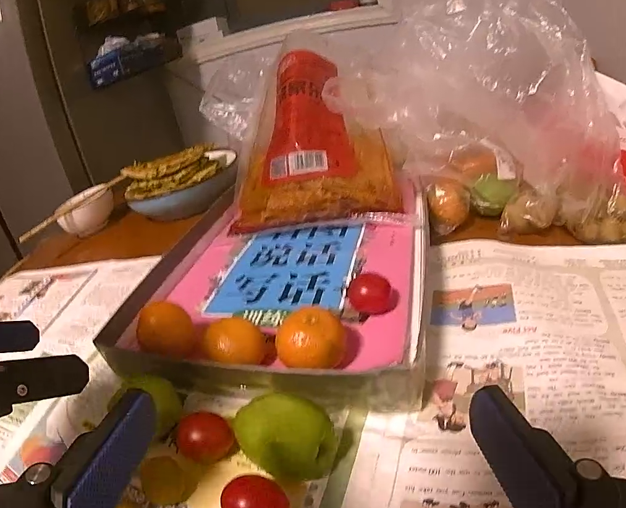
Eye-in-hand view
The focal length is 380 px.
estimated depth of the tomato located at (x=255, y=503): 14 centimeters
range to the spot at pixel (x=610, y=215): 27 centimeters
camera proximity the spot at pixel (x=568, y=295) vs the green fruit located at (x=285, y=434): the green fruit located at (x=285, y=434)
sensor-to-spot at pixel (x=558, y=249) distance: 29 centimeters
measured depth of the spot at pixel (x=157, y=273): 32 centimeters
dist the green fruit located at (x=285, y=434) to the tomato located at (x=255, y=503): 4 centimeters
